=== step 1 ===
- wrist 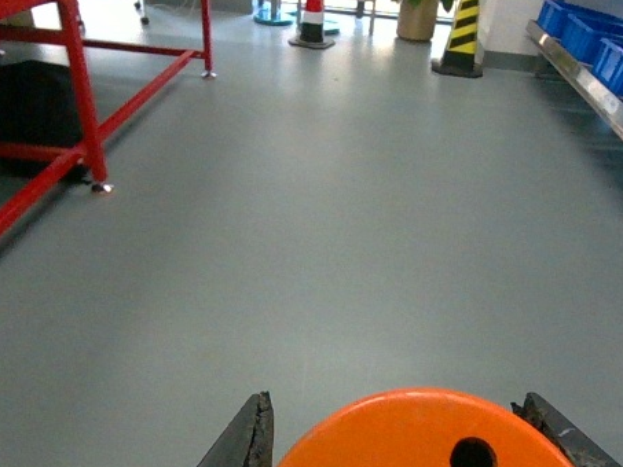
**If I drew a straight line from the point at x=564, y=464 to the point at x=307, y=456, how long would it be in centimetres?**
approx 3.4 centimetres

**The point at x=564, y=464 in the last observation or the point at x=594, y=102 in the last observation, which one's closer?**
The nearer one is the point at x=564, y=464 in the last observation.

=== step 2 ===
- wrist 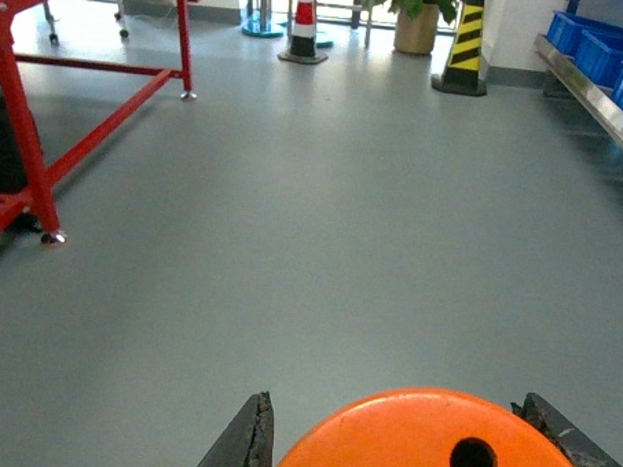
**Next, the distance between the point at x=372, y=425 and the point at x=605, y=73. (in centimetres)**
Straight line: 290.3 centimetres.

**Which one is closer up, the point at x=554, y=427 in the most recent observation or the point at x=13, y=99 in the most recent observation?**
The closer one is the point at x=554, y=427 in the most recent observation.

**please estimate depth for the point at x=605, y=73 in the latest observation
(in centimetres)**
It's about 251.8 centimetres away.

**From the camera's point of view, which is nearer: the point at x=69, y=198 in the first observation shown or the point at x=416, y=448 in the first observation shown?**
The point at x=416, y=448 in the first observation shown is nearer.

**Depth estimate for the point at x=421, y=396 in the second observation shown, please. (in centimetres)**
It's roughly 7.1 centimetres from the lens.

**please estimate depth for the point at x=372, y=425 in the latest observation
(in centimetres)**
Approximately 6.9 centimetres.

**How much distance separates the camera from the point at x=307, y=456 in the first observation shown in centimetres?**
About 6.8 centimetres.

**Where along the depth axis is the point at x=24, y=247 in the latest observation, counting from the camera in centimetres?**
About 183.5 centimetres.

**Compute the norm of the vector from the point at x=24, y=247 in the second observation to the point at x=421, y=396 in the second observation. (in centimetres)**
I'd say 200.6 centimetres.

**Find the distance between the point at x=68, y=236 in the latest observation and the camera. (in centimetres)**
Roughly 190.5 centimetres from the viewpoint.

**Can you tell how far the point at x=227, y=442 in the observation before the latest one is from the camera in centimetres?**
About 7.0 centimetres.

